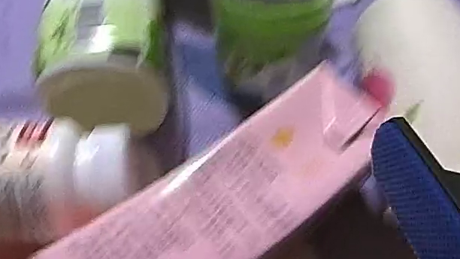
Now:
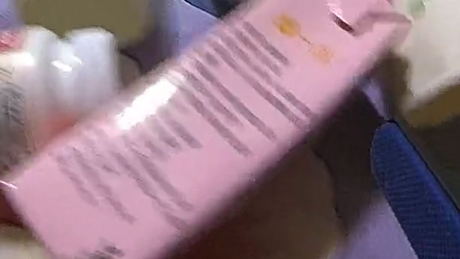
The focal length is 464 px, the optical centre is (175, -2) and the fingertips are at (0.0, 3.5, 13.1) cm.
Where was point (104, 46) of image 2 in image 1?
[118, 147]
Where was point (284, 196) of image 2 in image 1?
out of view
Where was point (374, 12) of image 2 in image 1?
[365, 128]
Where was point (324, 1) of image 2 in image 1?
[319, 115]
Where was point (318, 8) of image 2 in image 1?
[313, 122]
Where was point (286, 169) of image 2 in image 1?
out of view
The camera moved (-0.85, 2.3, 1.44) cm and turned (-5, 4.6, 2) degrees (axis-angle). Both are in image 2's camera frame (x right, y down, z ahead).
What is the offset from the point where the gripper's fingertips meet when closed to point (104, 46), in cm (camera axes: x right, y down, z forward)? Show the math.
In image 1: (118, 147)
Lens distortion: too large to triangulate
Depth: about 14.0 cm
Right of the camera = (x - centre x) * depth / focal length = (104 - 175) * 14.0 / 464 = -2.1 cm
Down from the camera = (y - centre y) * depth / focal length = (46 - (-2)) * 14.0 / 464 = 1.4 cm
From the fingertips = (right, down, depth) - fingertips = (-2.1, 1.4, 14.0) - (0.0, 3.5, 13.1) = (-2.1, -2.1, 0.9) cm
Between the fingers? maybe
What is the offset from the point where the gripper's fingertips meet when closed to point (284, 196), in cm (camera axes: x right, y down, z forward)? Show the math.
In image 1: out of view, so can't triangulate
Depth: about 14.6 cm
Right of the camera: about 3.7 cm
Down from the camera: about 6.8 cm
From the fingertips = (right, down, depth) - fingertips = (3.7, 6.8, 14.6) - (0.0, 3.5, 13.1) = (3.7, 3.3, 1.5) cm
Between the fingers? no
